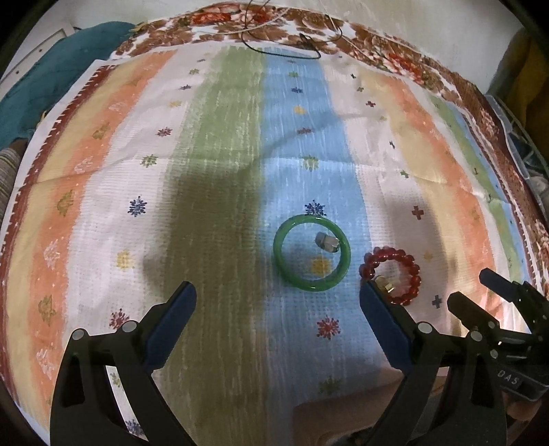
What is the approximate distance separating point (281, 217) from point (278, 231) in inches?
0.61

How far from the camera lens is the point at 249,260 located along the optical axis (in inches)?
7.21

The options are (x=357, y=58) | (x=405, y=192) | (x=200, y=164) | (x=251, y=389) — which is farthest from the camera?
(x=357, y=58)

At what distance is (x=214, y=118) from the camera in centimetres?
25.0

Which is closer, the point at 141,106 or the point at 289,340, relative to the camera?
the point at 289,340

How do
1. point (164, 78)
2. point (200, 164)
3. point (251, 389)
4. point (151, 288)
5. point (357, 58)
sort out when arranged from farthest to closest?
point (357, 58) → point (164, 78) → point (200, 164) → point (151, 288) → point (251, 389)

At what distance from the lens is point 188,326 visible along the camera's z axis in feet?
0.487

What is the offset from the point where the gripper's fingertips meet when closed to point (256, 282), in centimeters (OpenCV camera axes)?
(-1.9, 1.3, 4.5)

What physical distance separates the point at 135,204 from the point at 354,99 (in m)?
0.385

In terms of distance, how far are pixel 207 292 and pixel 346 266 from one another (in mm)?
130

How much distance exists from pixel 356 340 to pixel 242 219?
0.158 metres

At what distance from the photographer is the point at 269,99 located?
0.281 meters

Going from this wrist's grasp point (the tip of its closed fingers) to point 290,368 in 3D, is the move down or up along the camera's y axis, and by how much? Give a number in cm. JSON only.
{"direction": "down", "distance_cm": 8.4}

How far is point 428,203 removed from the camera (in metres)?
0.242

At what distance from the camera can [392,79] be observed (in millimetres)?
424

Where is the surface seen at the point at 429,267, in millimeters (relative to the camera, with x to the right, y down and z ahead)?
(183, 49, 204)

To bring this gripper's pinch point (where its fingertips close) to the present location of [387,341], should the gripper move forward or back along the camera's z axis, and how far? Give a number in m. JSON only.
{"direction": "back", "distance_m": 0.058}

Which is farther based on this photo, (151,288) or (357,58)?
(357,58)

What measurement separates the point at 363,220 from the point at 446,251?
0.468ft

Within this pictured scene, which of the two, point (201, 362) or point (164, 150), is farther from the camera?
point (164, 150)

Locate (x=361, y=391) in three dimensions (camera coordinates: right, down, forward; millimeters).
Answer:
(80, 157, 144)

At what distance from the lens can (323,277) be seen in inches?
7.40

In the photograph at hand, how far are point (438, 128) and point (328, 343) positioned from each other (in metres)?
0.528

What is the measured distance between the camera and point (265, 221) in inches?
7.91

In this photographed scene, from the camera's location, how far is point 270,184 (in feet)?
0.717

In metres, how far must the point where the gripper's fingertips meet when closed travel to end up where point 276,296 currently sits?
0.050

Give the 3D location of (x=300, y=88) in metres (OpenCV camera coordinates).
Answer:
(0.038, -0.238, 0.307)
